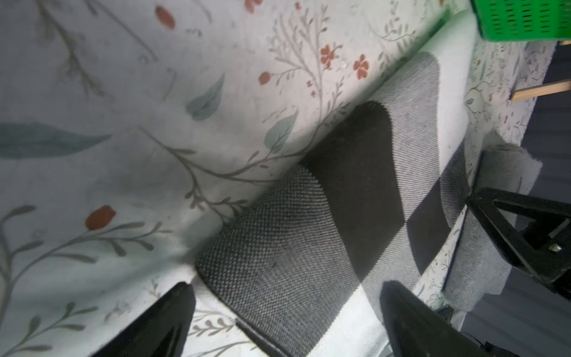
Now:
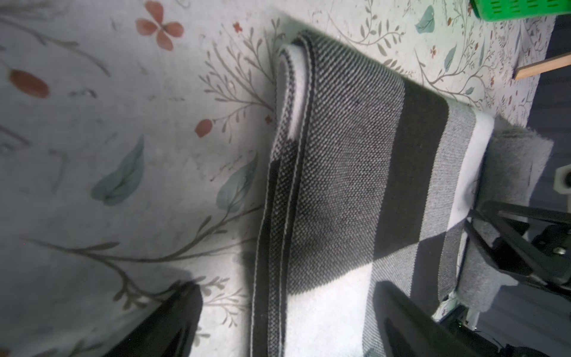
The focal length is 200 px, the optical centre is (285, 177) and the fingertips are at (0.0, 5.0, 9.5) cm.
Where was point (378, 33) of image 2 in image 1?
[398, 33]
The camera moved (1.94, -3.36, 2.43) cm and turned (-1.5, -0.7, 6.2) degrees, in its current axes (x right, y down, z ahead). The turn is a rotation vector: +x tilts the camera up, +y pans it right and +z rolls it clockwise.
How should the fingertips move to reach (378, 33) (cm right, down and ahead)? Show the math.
Match in image 1: (398, 33)
Lens distortion: small
Without the rotation = (398, 33) rotated by (1.5, 0.7, -6.2) degrees = (387, 12)
Disparity in y = 12 - 33 = -21 px
Pixels from centre = 12 - 177 = -165 px
Depth = (focal length × move down - pixels from centre × move ahead) / disparity = (200 × (-3.36) - (-165) × 2.43) / (-21) = (-672 - (-400.95)) / (-21) = -271.05 / (-21) = 12.9 cm
Right of the camera ≈ 6.0 cm
Down from the camera ≈ -8.7 cm
Offset = (right, down, depth) - fingertips = (6.0, -8.7, 12.9) - (0.0, 5.0, 9.5) = (6.0, -13.7, 3.4) cm
Between the fingers? no
